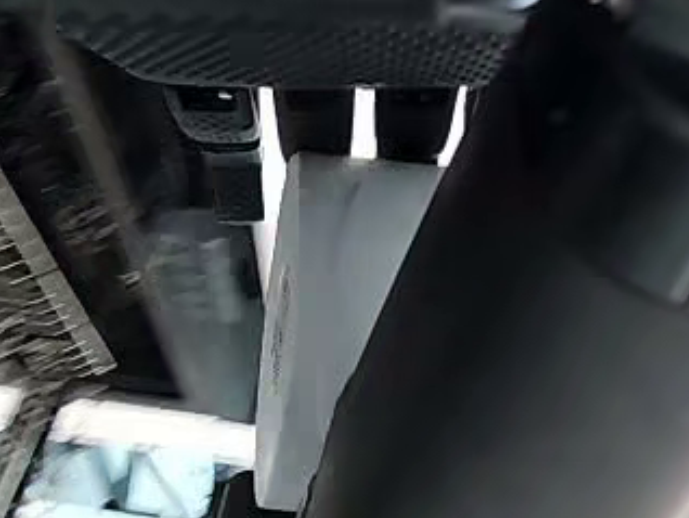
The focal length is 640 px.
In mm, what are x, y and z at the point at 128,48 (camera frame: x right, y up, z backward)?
(-27, 27, -83)

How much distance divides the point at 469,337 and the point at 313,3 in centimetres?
2.9

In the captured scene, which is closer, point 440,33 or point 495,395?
point 495,395

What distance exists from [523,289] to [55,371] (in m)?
0.719

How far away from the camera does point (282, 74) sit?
0.293 ft

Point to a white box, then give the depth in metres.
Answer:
(339, 289), 0.114 metres

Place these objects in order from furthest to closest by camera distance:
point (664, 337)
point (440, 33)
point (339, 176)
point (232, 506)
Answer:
point (339, 176), point (232, 506), point (440, 33), point (664, 337)

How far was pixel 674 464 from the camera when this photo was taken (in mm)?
50

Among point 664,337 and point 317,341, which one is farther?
point 317,341

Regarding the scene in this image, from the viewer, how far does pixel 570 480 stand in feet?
0.165

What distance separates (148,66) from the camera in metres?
0.087

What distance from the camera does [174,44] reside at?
0.267ft

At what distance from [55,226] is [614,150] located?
50.4 cm

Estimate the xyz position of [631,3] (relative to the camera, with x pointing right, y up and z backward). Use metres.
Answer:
(0.019, 0.017, -0.043)

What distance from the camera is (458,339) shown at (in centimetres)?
5.3

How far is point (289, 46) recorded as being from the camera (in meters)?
0.082

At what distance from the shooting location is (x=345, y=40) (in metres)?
0.079
